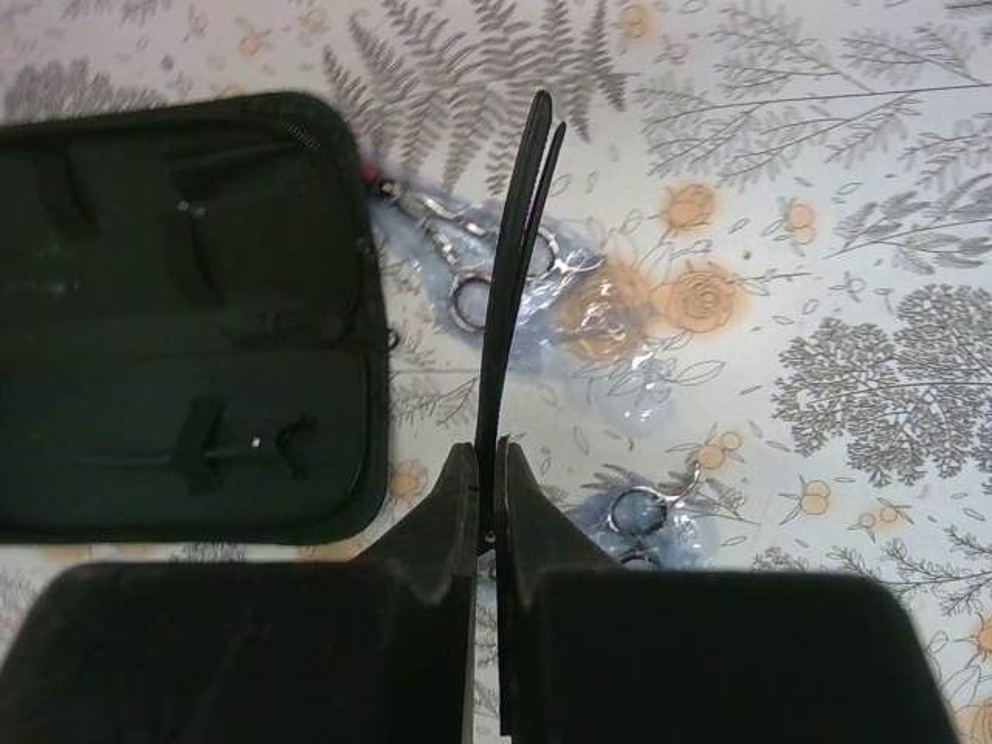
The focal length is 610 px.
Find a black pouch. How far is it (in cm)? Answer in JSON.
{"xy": [194, 337], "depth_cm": 28.2}
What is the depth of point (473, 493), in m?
0.109
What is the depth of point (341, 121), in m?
0.240
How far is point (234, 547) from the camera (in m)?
0.277
